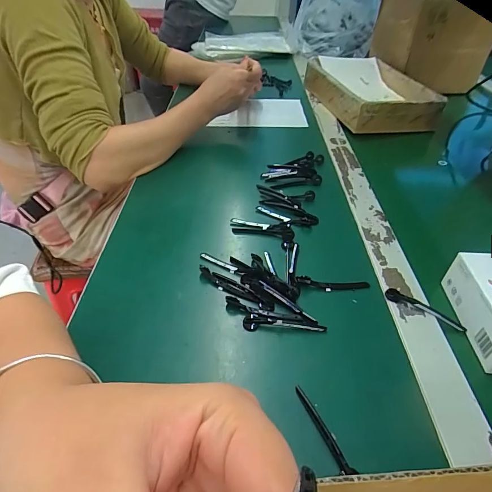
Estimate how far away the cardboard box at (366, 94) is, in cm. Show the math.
Edge pixels: (312, 94), (445, 97)
Actual size ≈ 27.2 cm
Size in pixels = √((445 - 312)² + (97 - 94)²) = 133 px
Focal length ≈ 340 px
Distance = focal length × actual size / size in pixels = 340 × 27.2 / 133 = 69.5 cm
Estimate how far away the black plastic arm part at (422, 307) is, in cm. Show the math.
Edge pixels: (385, 291), (466, 331)
Actual size ≈ 8.6 cm
Size in pixels = √((466 - 385)² + (331 - 291)²) = 90 px
Distance = focal length × actual size / size in pixels = 340 × 8.6 / 90 = 32.5 cm
